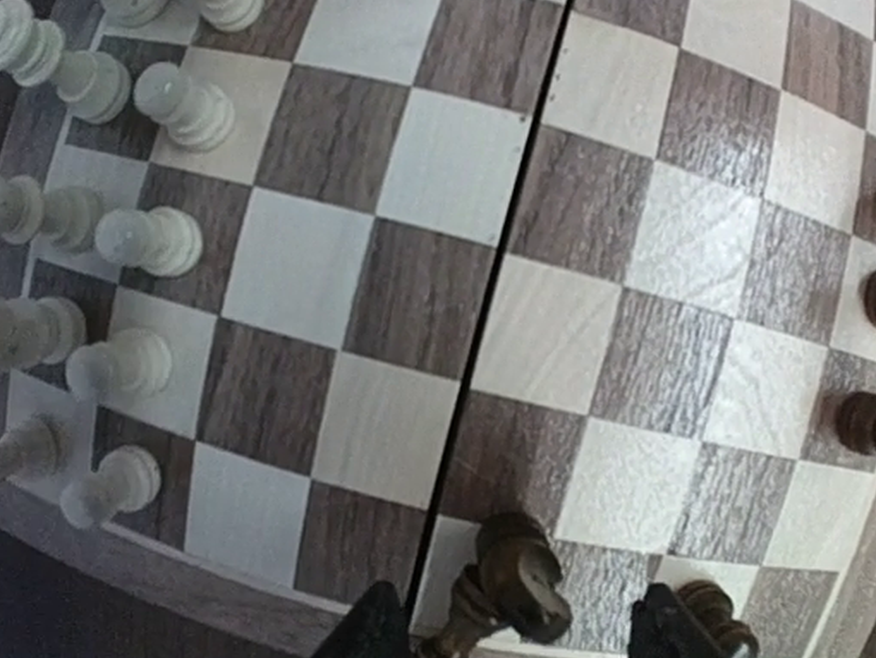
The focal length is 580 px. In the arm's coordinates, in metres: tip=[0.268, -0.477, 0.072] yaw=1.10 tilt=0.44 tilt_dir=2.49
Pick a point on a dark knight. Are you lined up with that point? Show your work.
Dark knight: pixel (524, 571)
Where the gripper would land: (520, 612)
Offset right in the image ≈ 0.002 m
Offset up in the image ≈ 0.005 m
Image right, in the arm's axes = (cos(yaw), sin(yaw)) = (cos(1.10), sin(1.10)) = (0.454, 0.891)
Image up, in the arm's axes = (-sin(yaw), cos(yaw)) = (-0.891, 0.454)
Move = offset right × image right + offset up × image up = 0.002 × (0.454, 0.891) + 0.005 × (-0.891, 0.454) = (-0.004, 0.004) m
New position = tip + move = (0.268, -0.477) + (-0.004, 0.004) = (0.264, -0.473) m
Length of the move = √((-0.004)² + 0.004²) = 0.006 m
Lined up (within 0.02 m)? 0.006 < 0.02, so yes
